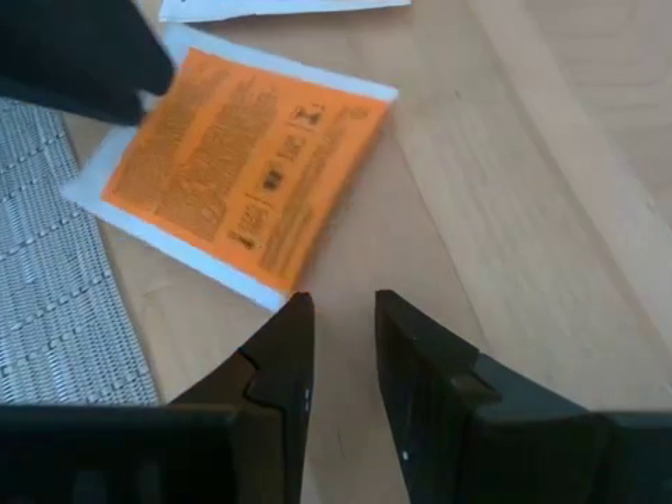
In this photo, does pixel <223, 346> lie less than 5 cm from the point the shot was taken from? Return JSON.
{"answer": false}

In this photo, does pixel <13, 130> lie less than 30 cm from the point the shot was taken from? Return JSON.
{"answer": true}

In this photo, does pixel <107, 312> lie less than 20 cm from the point the shot was taken from? Return JSON.
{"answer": true}

